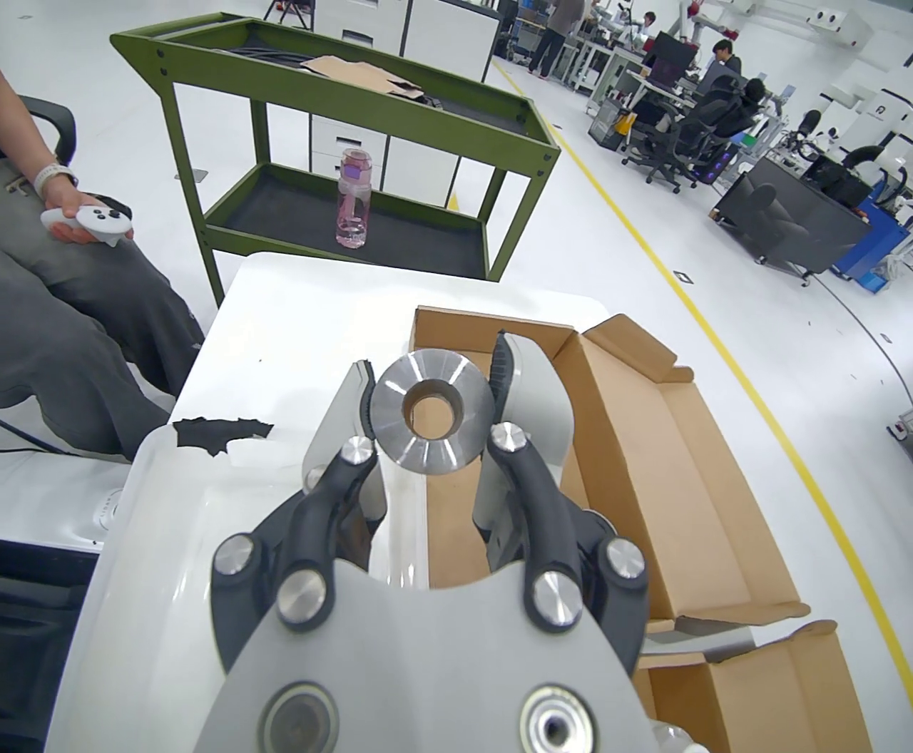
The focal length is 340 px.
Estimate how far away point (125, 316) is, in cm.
55.3
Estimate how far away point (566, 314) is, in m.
0.567
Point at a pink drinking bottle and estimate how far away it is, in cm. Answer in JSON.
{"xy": [352, 209], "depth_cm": 80.5}
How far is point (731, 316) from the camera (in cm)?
198.5
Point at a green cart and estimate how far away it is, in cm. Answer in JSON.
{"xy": [341, 84], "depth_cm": 48.7}
